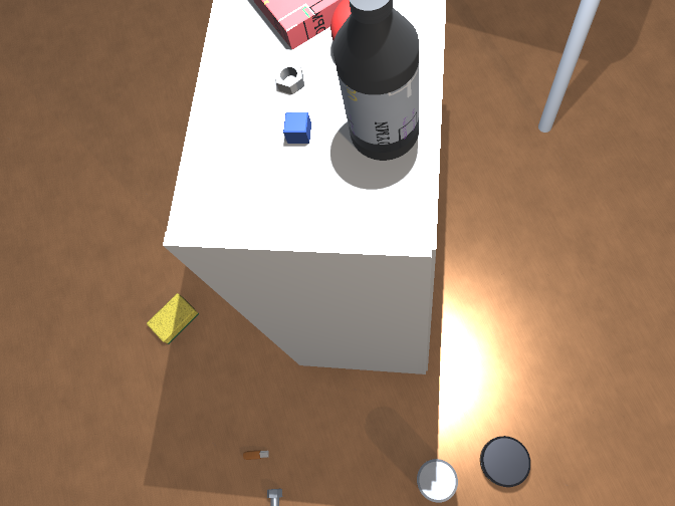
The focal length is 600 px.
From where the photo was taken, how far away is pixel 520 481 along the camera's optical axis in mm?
1023

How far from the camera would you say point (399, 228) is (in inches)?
20.78

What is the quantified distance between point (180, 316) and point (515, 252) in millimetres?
691

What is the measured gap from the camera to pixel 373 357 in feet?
3.34

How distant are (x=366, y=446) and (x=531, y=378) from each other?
0.33m

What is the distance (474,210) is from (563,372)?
36.6 cm

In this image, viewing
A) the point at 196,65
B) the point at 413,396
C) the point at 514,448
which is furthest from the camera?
the point at 196,65

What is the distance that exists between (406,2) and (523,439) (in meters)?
0.80

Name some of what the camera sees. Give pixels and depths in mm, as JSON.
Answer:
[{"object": "can", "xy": [505, 461], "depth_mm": 1036}, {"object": "block", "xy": [297, 128], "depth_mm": 552}, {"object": "sponge", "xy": [172, 318], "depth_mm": 1213}, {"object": "nut", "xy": [287, 72], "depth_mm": 594}]

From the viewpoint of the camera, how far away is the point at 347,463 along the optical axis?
3.617 ft

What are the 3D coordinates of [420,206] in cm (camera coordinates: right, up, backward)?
(7.4, 4.2, -53.3)

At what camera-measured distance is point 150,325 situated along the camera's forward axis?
1215mm

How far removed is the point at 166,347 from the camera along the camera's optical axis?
4.021 feet

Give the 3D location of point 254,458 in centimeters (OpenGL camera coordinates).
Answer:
(-15.5, -38.4, -111.5)

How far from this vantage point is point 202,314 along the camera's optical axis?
4.069 ft

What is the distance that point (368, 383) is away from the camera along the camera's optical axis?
3.766ft

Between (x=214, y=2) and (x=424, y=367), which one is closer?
(x=214, y=2)
